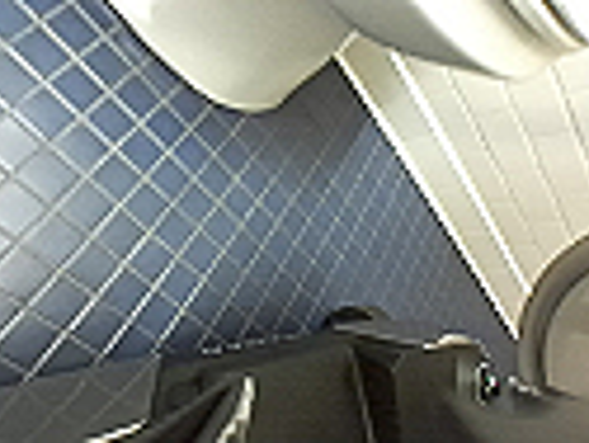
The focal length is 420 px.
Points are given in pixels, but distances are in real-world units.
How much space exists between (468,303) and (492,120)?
1.837 ft

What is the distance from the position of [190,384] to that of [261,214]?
39.0cm

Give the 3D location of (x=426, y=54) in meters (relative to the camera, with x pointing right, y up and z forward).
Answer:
(0.133, 0.168, 0.424)

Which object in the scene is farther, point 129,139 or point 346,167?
point 346,167

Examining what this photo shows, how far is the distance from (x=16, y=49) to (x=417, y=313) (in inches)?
35.55

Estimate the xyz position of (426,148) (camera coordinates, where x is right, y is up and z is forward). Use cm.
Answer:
(31.1, 17.2, 99.1)

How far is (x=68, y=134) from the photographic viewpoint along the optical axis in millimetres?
538

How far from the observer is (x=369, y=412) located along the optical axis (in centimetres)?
47.8

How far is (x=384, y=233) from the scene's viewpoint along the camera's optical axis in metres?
0.946

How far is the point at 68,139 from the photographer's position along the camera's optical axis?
0.537m

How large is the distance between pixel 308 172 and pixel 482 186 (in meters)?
0.463

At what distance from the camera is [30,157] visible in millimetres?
507

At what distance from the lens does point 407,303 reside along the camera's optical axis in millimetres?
981

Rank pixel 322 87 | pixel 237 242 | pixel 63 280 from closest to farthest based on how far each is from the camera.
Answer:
pixel 63 280, pixel 237 242, pixel 322 87

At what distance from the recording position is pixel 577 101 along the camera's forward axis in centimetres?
74.8

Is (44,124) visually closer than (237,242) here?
Yes

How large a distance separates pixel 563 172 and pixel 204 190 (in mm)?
733

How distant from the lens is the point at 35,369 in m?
0.484

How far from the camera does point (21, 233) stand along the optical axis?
0.492 metres

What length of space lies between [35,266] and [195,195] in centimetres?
23.1

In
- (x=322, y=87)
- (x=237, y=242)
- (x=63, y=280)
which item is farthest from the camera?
(x=322, y=87)

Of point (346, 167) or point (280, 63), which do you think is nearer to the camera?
point (280, 63)

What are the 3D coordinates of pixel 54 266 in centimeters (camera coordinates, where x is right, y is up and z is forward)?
(-28.8, -5.4, 51.0)
